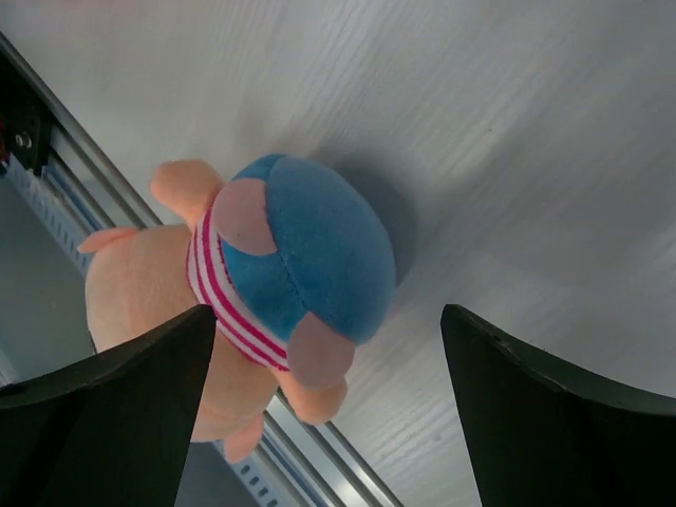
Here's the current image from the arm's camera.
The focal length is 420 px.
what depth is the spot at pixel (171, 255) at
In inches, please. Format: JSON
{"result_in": 7.0}
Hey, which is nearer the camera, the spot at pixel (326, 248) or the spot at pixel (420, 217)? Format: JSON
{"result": "spot at pixel (326, 248)"}
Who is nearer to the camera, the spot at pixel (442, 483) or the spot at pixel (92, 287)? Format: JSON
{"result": "spot at pixel (92, 287)"}
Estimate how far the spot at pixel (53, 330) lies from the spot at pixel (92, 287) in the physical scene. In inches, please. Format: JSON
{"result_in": 12.5}
